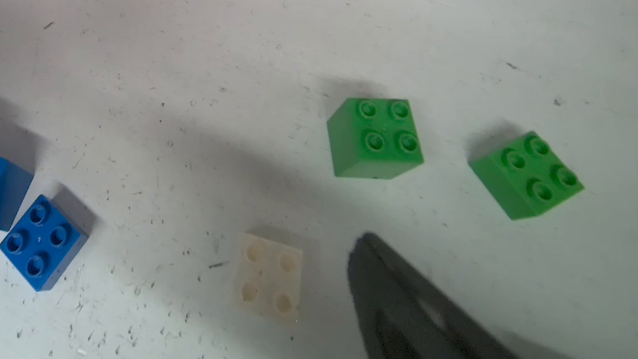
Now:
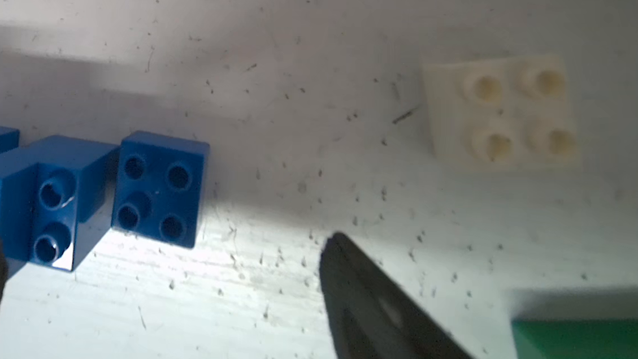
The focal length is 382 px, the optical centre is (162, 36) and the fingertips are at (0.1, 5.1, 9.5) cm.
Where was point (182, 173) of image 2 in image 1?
[60, 234]
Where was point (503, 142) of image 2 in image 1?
[252, 290]
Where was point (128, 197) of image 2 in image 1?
[20, 230]
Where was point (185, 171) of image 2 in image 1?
[63, 234]
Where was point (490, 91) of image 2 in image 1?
[255, 255]
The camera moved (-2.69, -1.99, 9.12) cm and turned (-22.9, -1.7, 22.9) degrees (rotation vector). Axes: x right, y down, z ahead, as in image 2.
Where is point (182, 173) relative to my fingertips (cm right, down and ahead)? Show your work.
In image 1: (60, 234)
Lens distortion: small
Corrected for the turn = (60, 234) rotated by (22.9, 1.7, -22.9) degrees = (130, 87)
Parallax in y = 87 − 173 = -86 px
Pixels from centre = 87 − 36 = 51 px
Depth = (focal length × move down − pixels from centre × move ahead) ÷ parallax = (382 × (-1.99) − 51 × 9.12) ÷ (-86) = (-760.18 − 465.12) ÷ (-86) = -1225.3 ÷ (-86) = 14.2 cm
Right of the camera ≈ 0.7 cm
Down from the camera ≈ 4.8 cm
From the fingertips = (right, down, depth) − fingertips = (0.7, 4.8, 14.2) − (0.1, 5.1, 9.5) = (0.6, -0.3, 4.7) cm
Would closing now pinch that exact spot? no
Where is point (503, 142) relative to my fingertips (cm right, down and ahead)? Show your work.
In image 1: (252, 290)
Lens distortion: small
Corrected for the turn = (252, 290) rotated by (22.9, 1.7, -22.9) degrees = (303, 66)
Parallax in x = 303 − 503 = -200 px
Pixels from centre = 303 − 162 = 141 px
Depth = (focal length × move right − pixels from centre × move ahead) ÷ parallax = (382 × (-2.69) − 141 × 9.12) ÷ (-200) = (-1027.58 − 1285.92) ÷ (-200) = -2313.5 ÷ (-200) = 11.6 cm
Right of the camera ≈ 10.4 cm
Down from the camera ≈ 3.0 cm
From the fingertips = (right, down, depth) − fingertips = (10.4, 3.0, 11.6) − (0.1, 5.1, 9.5) = (10.3, -2.1, 2.1) cm
Would closing now pinch that exact spot? no
